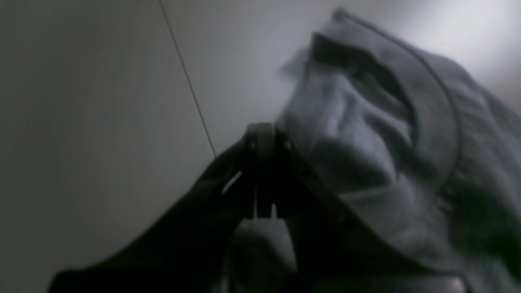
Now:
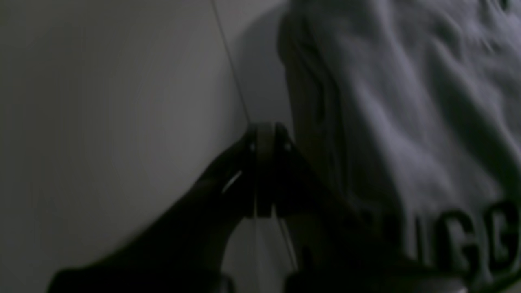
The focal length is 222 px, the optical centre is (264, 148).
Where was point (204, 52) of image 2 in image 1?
[184, 141]
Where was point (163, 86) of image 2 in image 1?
[136, 184]
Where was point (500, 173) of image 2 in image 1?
[513, 253]
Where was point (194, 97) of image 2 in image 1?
[173, 195]
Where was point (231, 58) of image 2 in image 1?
[214, 147]
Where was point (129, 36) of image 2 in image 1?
[97, 129]
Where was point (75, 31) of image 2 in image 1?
[33, 126]
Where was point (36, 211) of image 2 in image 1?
out of view
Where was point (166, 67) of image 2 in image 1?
[140, 162]
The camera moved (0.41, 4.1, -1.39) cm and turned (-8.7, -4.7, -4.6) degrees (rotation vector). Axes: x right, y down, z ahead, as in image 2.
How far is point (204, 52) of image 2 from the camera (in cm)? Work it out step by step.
Match in image 1: (184, 141)
Lens distortion: small
Without the rotation = (184, 141) rotated by (8.7, 4.7, 4.6) degrees = (205, 102)
Disparity in y = 102 − 52 = 50 px
Pixels from centre = 102 − 148 = -46 px
Depth = (focal length × move down − pixels from centre × move ahead) ÷ disparity = (222 × 4.1 − (-46) × (-1.39)) ÷ 50 = (910.2 − 63.94) ÷ 50 = 846.26 ÷ 50 = 16.9 cm
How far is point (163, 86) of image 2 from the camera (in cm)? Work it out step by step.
Match in image 1: (136, 184)
Lens distortion: small
Without the rotation = (136, 184) rotated by (8.7, 4.7, 4.6) degrees = (159, 140)
Disparity in y = 140 − 86 = 54 px
Pixels from centre = 140 − 148 = -8 px
Depth = (focal length × move down − pixels from centre × move ahead) ÷ disparity = (222 × 4.1 − (-8) × (-1.39)) ÷ 54 = (910.2 − 11.12) ÷ 54 = 899.08 ÷ 54 = 16.6 cm
